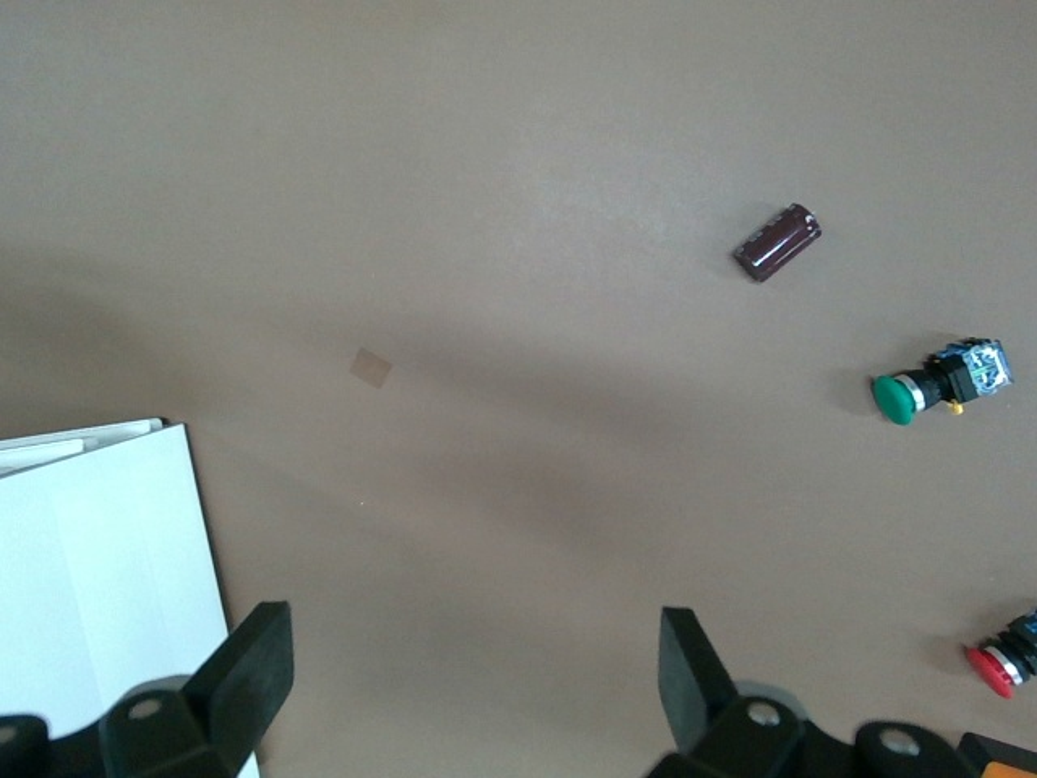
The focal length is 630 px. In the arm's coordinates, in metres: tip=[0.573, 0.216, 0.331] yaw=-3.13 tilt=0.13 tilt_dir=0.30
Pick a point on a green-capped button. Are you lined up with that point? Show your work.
Green-capped button: at (937, 381)
Where the gripper would land: (556, 402)
Offset right in the image ≈ 0.268 m
Offset up in the image ≈ 0.021 m
Image right, in the arm's axes = (cos(yaw), sin(yaw)) = (cos(-3.13), sin(-3.13)) = (-1.000, -0.012)
Image up, in the arm's axes = (-sin(yaw), cos(yaw)) = (0.012, -1.000)
Move = offset right × image right + offset up × image up = 0.268 × (-1.000, -0.012) + 0.021 × (0.012, -1.000) = (-0.268, -0.024) m
New position = tip + move = (0.573, 0.216) + (-0.268, -0.024) = (0.305, 0.192) m
Length of the move = √((-0.268)² + (-0.024)²) = 0.269 m
Lined up (within 0.02 m)? 0.269 ≥ 0.02, so no
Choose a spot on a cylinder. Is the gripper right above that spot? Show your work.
Cylinder: at (780, 243)
Where the gripper would land: (556, 402)
Offset right in the image ≈ 0.156 m
Offset up in the image ≈ 0.116 m
Image right, in the arm's axes = (cos(yaw), sin(yaw)) = (cos(-3.13), sin(-3.13)) = (-1.000, -0.012)
Image up, in the arm's axes = (-sin(yaw), cos(yaw)) = (0.012, -1.000)
Move = offset right × image right + offset up × image up = 0.156 × (-1.000, -0.012) + 0.116 × (0.012, -1.000) = (-0.155, -0.118) m
New position = tip + move = (0.573, 0.216) + (-0.155, -0.118) = (0.418, 0.098) m
Length of the move = √((-0.155)² + (-0.118)²) = 0.195 m
Lined up (within 0.02 m)? 0.195 ≥ 0.02, so no
